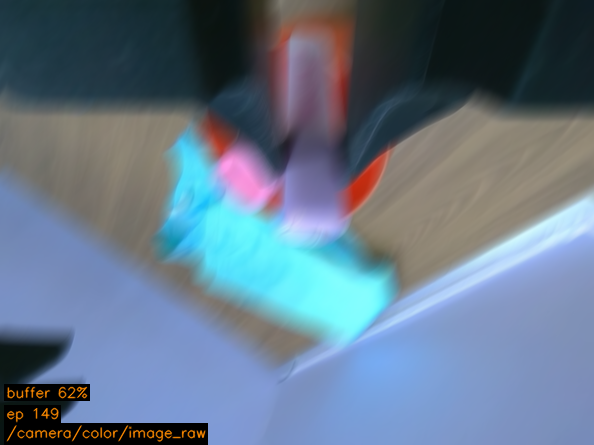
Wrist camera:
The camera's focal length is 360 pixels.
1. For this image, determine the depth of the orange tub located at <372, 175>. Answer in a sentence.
The depth of the orange tub located at <372, 175> is 27.9cm.
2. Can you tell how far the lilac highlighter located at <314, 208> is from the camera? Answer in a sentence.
The lilac highlighter located at <314, 208> lies at roughly 12.2cm from the camera.
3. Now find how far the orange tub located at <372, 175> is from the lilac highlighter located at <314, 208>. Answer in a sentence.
Going straight from the lilac highlighter located at <314, 208> to the orange tub located at <372, 175> covers 16.8cm.
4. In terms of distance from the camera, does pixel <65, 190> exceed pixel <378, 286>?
yes
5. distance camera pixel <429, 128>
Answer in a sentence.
From where the picture was taken, pixel <429, 128> is about 32.3cm away.
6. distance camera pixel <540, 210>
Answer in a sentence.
Pixel <540, 210> sits 33.3cm from the camera.
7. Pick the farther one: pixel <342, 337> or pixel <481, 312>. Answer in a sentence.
Checking pixel <342, 337> against pixel <481, 312>, the farther from the camera turns out to be pixel <342, 337>.
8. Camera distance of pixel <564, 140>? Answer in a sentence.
Seen from the camera, pixel <564, 140> lies at a depth of 29.1cm.
